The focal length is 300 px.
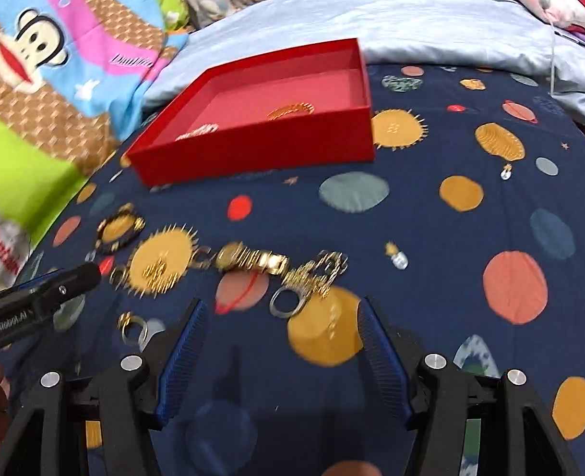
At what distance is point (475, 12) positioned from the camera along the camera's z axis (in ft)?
1.617

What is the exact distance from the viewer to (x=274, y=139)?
0.225 meters

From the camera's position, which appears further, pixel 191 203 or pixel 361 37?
pixel 361 37

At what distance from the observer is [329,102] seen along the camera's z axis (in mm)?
319

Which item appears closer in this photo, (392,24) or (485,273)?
(485,273)

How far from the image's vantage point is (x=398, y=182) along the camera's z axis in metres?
0.211

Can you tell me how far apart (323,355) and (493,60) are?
1.480 ft

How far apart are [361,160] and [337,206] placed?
5.4 cm

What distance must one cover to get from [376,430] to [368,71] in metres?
0.407

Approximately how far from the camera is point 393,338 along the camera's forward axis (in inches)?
3.44

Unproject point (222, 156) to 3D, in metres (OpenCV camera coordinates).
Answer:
(-0.060, -0.070, 0.246)

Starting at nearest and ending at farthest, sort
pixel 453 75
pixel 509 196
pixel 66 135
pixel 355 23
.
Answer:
pixel 509 196, pixel 453 75, pixel 66 135, pixel 355 23

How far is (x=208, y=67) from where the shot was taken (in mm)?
459

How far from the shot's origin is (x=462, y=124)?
24.2 centimetres

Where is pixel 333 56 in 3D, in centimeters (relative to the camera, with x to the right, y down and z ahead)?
(6.0, -25.7, 36.5)

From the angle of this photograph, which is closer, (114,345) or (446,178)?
(114,345)

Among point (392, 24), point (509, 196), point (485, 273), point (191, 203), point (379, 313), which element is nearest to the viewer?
point (379, 313)

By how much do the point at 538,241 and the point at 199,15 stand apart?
1.302 meters

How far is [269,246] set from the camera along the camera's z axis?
202 mm

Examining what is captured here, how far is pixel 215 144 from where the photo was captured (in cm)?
23.7

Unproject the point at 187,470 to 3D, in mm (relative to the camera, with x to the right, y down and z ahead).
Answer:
(-55, 126, 116)

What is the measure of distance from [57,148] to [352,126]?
46.4 cm

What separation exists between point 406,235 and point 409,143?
10.3cm
